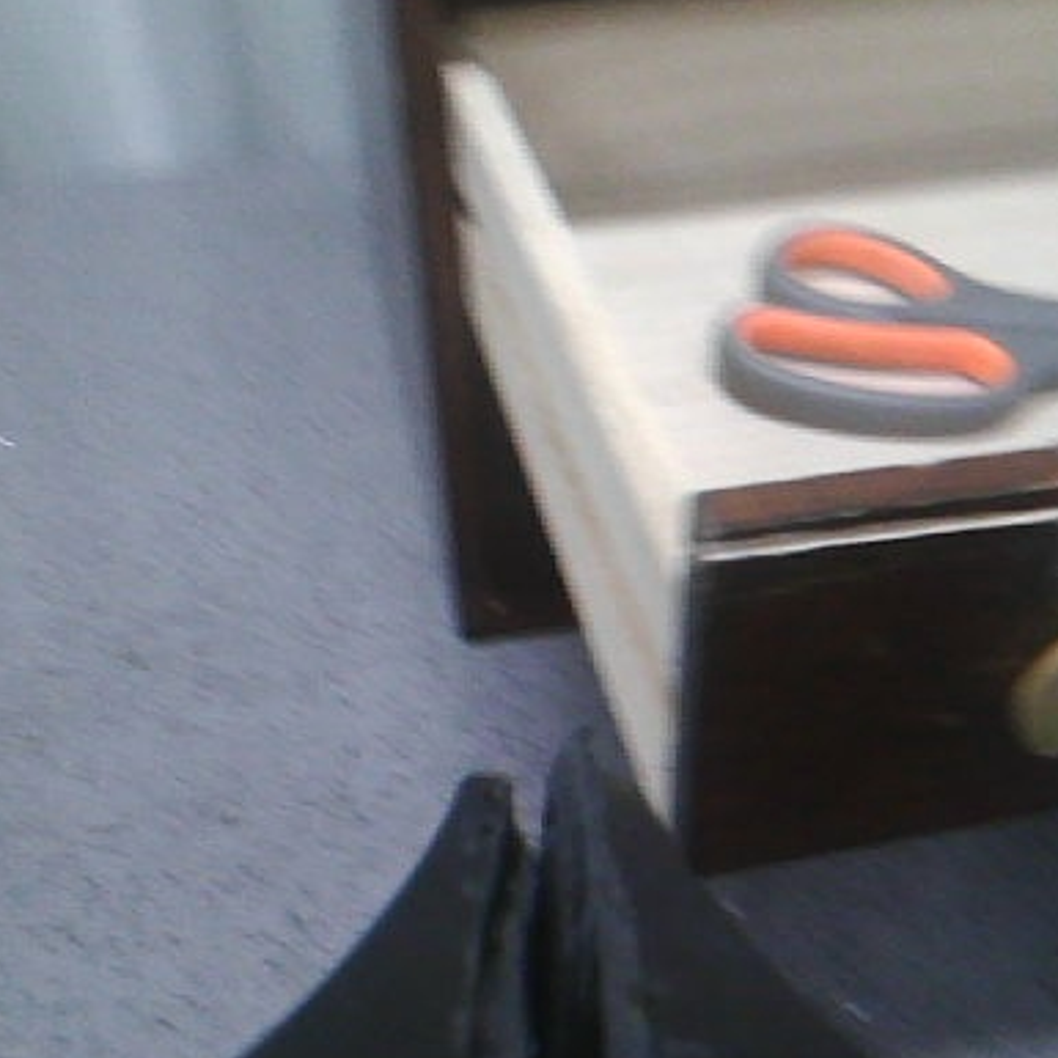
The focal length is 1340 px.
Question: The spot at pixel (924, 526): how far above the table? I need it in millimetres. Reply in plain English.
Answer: It's 167 mm up.

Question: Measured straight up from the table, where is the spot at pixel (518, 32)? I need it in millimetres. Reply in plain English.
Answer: It's 176 mm up.

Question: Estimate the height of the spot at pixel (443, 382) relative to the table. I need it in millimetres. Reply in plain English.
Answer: It's 92 mm up.

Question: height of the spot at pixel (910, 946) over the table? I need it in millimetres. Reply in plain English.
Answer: Its height is 0 mm.

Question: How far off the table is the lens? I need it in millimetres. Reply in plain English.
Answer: It's 278 mm up.

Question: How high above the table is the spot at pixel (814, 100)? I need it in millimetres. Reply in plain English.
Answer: It's 146 mm up.

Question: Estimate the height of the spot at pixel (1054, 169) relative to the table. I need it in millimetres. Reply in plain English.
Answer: It's 125 mm up.

